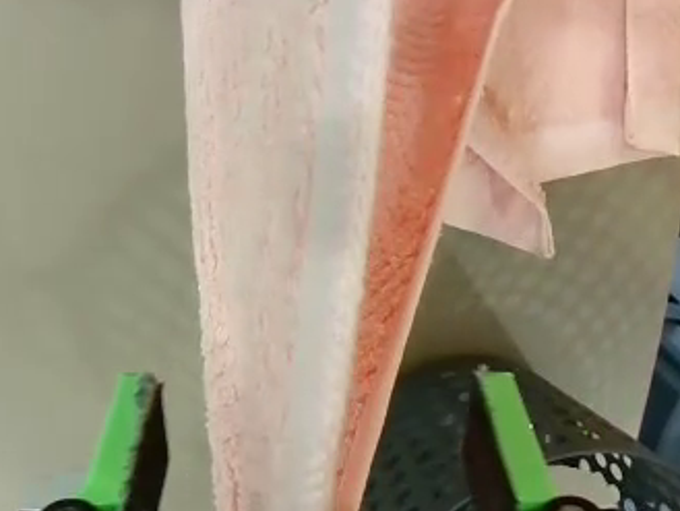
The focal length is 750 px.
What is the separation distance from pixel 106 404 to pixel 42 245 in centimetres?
12.8

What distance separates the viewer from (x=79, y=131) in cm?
46.4

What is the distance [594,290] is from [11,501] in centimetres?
49.2

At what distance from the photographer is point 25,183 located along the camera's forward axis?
468 millimetres

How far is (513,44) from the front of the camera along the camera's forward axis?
19.67 inches

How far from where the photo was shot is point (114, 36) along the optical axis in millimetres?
450

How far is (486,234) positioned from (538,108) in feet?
0.32

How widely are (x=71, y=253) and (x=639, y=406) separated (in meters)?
0.48

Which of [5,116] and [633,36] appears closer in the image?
[5,116]

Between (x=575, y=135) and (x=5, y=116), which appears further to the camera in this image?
(x=575, y=135)

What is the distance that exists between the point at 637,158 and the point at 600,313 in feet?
0.41

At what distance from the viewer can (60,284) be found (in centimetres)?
49.2

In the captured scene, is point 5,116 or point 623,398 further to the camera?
point 623,398

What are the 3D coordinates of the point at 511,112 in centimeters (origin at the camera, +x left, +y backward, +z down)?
(-12.2, -51.4, -10.0)

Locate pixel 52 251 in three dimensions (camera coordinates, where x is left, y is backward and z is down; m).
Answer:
(0.195, -0.484, -0.002)

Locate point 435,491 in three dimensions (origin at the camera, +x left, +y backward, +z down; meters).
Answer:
(-0.055, -0.408, 0.133)

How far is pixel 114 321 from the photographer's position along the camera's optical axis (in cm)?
50.7

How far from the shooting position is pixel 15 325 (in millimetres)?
495

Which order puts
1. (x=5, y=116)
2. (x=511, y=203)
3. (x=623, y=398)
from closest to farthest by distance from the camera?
(x=5, y=116)
(x=511, y=203)
(x=623, y=398)

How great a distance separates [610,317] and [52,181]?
0.44 metres

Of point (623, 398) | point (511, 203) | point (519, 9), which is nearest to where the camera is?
point (519, 9)

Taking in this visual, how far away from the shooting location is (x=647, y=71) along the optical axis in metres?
0.52

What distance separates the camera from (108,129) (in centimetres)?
46.7
